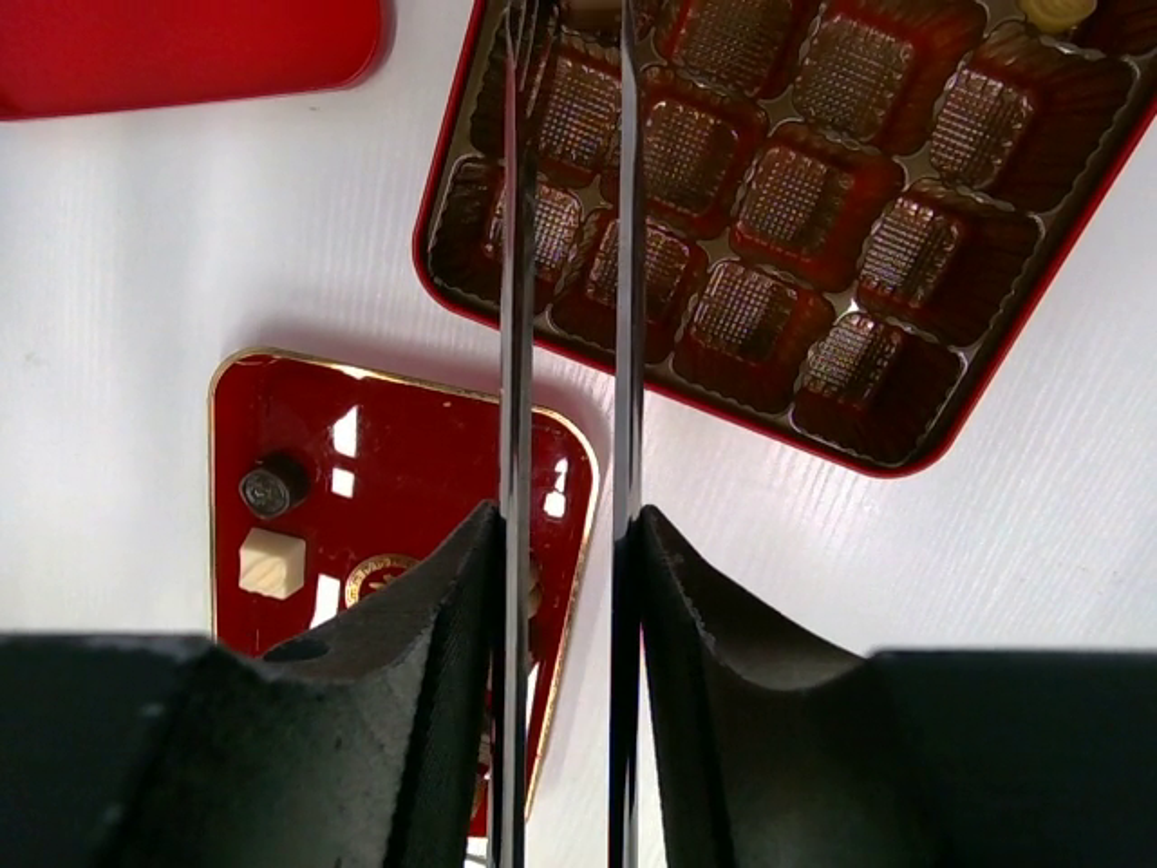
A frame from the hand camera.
Q1. For a narrow frame that holds only half the photo, right or left, which half should go in so the part of the tray at [877, 172] is included?
A1. Right

Q2. If you guide a person sharing the camera's view toward the tray at [877, 172] by clock directions, with 12 straight ahead, is it closer to 9 o'clock or 3 o'clock?
A2. 3 o'clock

